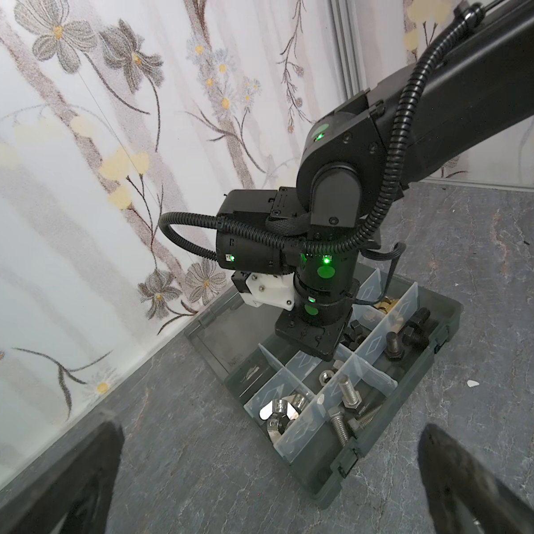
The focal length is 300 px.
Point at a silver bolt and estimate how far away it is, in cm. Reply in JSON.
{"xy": [352, 399], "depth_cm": 38.3}
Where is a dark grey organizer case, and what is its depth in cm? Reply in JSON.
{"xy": [263, 370], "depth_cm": 48.3}
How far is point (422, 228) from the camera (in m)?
0.613
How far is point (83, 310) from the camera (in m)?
0.559
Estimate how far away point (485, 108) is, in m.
0.158
